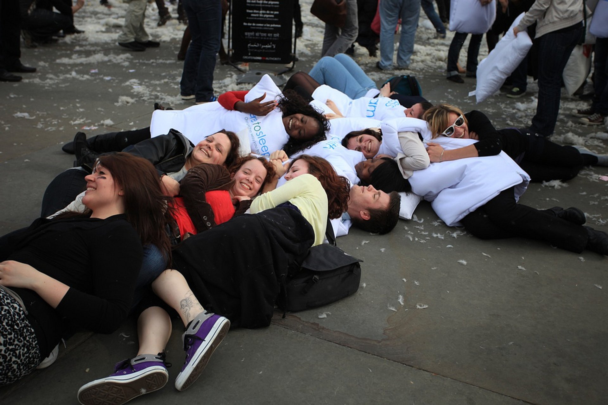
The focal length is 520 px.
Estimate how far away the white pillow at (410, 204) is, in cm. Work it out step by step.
Edge pixels: (409, 192), (409, 220)
Physical span ≈ 19.0 cm
Apparent span = 220 - 192 = 28 px
Distance from the camera = focal length * physical span / apparent span = 520 * 19.0 / 28 = 352.9 cm
